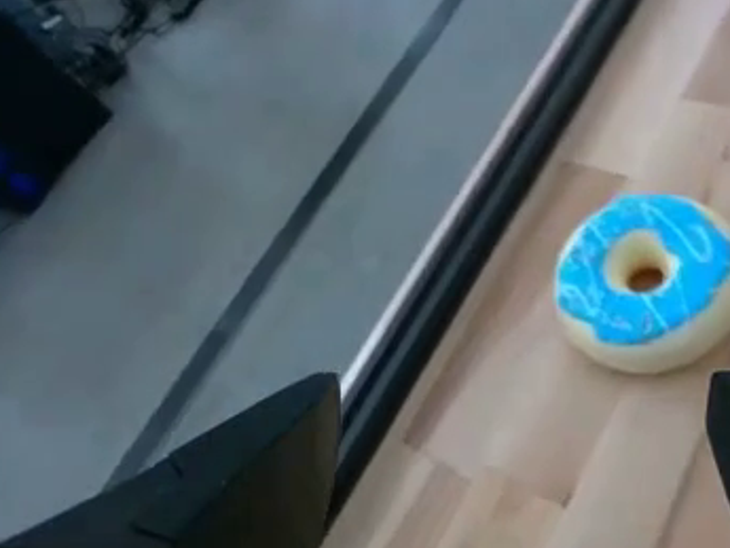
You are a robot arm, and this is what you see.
Prompt: How wide must the gripper open to fit around the donut?
Response: It measures about 7.9 cm.

Prompt: In this picture, how far from the camera is the donut?
Response: Somewhere near 30.9 cm.

